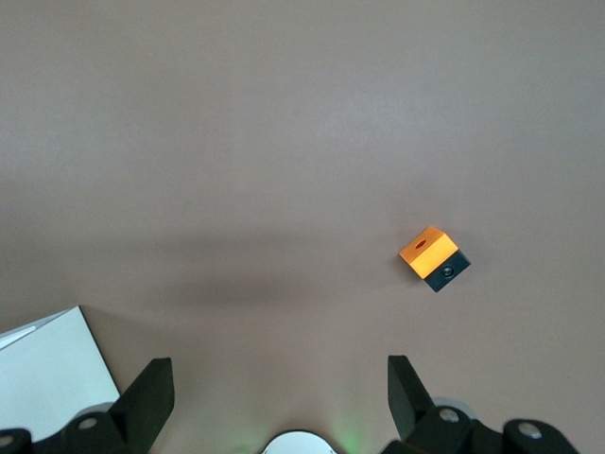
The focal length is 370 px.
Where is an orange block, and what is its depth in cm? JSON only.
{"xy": [431, 248], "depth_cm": 56.0}
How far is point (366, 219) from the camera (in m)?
0.63
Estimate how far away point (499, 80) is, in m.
0.58
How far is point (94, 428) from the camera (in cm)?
10.1
